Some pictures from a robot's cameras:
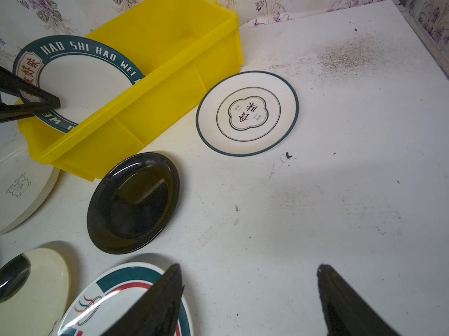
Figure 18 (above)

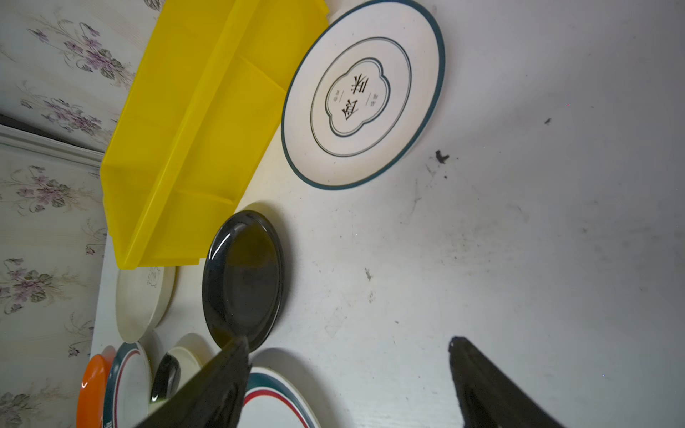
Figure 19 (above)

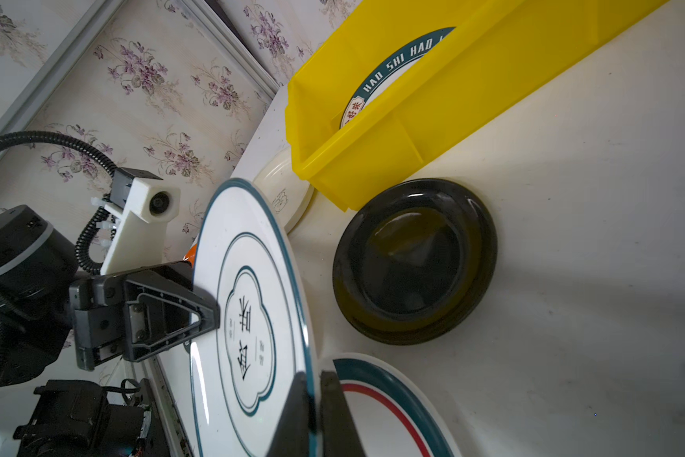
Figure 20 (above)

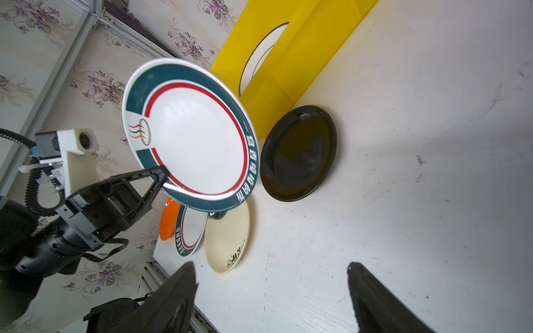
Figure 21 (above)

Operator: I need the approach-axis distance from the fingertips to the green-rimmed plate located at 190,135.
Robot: 159 mm.
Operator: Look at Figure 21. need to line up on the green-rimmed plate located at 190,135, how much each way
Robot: Left by 94 mm; up by 15 mm.
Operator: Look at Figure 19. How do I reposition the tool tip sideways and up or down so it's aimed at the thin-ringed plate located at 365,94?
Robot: Right by 22 mm; up by 77 mm.
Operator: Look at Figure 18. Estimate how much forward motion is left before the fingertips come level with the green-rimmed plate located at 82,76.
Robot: 284 mm.
